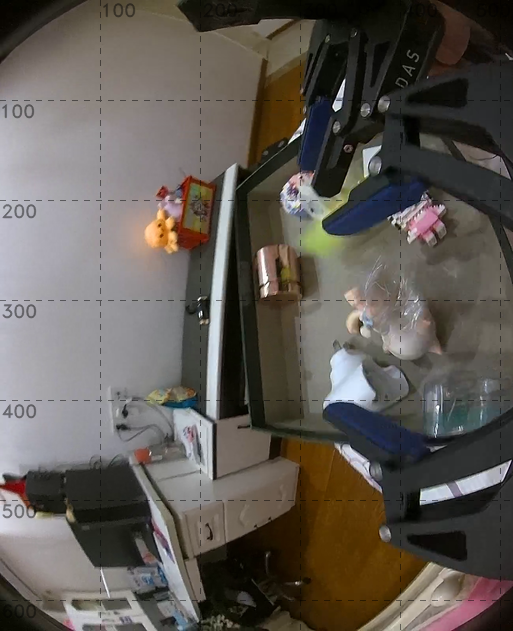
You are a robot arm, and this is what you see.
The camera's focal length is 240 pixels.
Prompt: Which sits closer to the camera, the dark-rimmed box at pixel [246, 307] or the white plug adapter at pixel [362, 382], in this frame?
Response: The white plug adapter.

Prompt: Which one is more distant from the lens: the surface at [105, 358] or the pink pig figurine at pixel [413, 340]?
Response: The surface at [105, 358].

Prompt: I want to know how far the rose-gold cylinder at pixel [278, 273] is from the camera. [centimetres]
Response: Around 23 cm.

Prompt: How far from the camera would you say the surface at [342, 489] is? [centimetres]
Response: Around 88 cm.

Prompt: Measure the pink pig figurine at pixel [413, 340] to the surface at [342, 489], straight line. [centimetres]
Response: Around 111 cm.

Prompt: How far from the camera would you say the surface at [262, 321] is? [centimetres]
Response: Around 25 cm.

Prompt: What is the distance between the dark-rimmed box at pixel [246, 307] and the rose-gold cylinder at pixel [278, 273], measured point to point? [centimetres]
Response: Around 5 cm.

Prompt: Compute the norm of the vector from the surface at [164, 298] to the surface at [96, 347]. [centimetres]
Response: Around 43 cm.

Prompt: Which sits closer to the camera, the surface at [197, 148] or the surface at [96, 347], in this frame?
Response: The surface at [96, 347].

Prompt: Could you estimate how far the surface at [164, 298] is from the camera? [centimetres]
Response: Around 117 cm.

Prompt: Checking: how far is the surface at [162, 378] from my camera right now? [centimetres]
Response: Around 116 cm.

